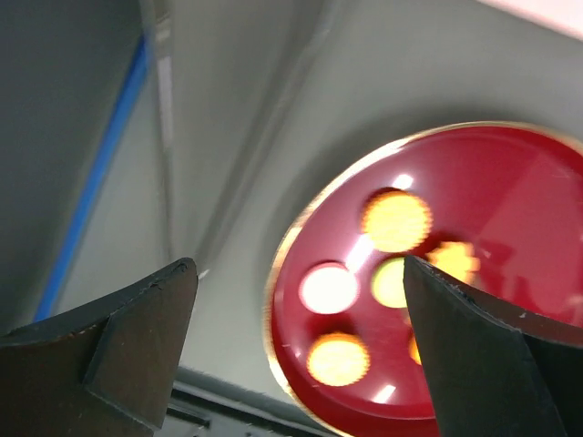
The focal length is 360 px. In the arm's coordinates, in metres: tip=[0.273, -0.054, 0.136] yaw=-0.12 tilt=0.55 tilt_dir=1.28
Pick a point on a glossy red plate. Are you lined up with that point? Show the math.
Glossy red plate: pixel (501, 184)
Spot straight below the gripper: (283, 192)
Offset right in the picture ≈ 0.166 m
Offset up in the picture ≈ 0.002 m
Picture right, in the arm's axes = (cos(yaw), sin(yaw)) = (cos(-0.12), sin(-0.12)) = (0.993, -0.120)
Picture up, in the arm's axes = (-sin(yaw), cos(yaw)) = (0.120, 0.993)
Move = offset right × picture right + offset up × picture up = 0.166 × (0.993, -0.120) + 0.002 × (0.120, 0.993) = (0.165, -0.018) m
Target = tip + move = (0.273, -0.054) + (0.165, -0.018) = (0.438, -0.072) m
Length of the move = √(0.165² + (-0.018)²) = 0.166 m
Lined up (within 0.02 m)? 0.166 ≥ 0.02, so no
